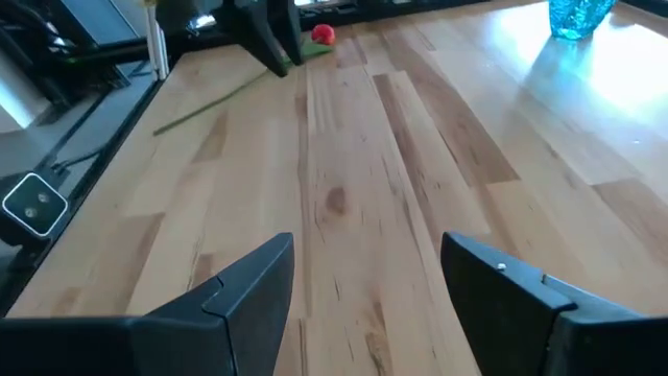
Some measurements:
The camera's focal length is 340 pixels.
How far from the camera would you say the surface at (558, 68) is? 15.9 inches
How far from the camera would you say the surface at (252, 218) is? 11.2 inches
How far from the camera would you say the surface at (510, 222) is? 9.7 inches
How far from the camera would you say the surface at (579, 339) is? 2.1 inches
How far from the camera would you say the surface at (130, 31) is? 117.8 inches
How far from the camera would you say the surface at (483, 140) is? 12.6 inches
